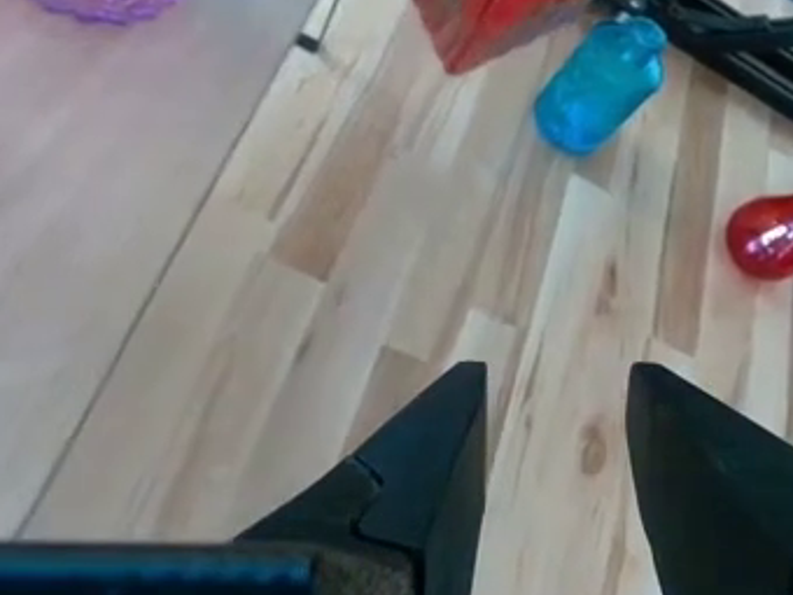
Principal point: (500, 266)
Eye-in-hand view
Provide the 3D position vector of the blue vase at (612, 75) in the camera's frame, axes x right, y down, z forward, in inches.
(3.1, -5.2, 20.7)
